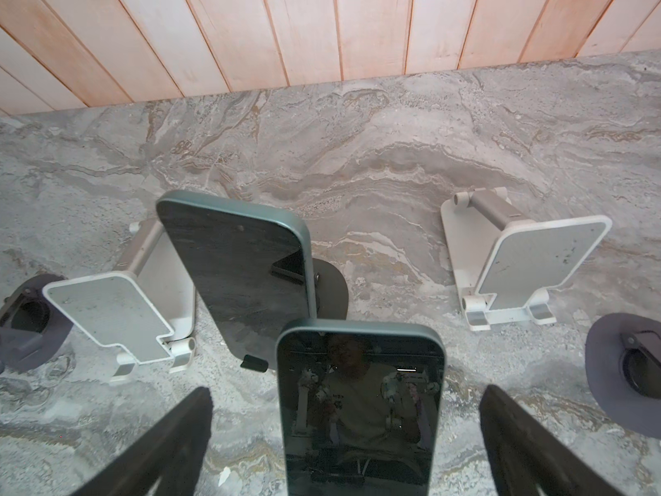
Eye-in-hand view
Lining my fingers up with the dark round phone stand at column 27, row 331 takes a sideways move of 266 millimetres left.
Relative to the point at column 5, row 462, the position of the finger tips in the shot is higher.
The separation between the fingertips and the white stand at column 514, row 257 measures 144 millimetres.
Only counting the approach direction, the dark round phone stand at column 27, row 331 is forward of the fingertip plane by 118 millimetres.
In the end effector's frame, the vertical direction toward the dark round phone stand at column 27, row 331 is down.
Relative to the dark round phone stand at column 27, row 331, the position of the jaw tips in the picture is lower.
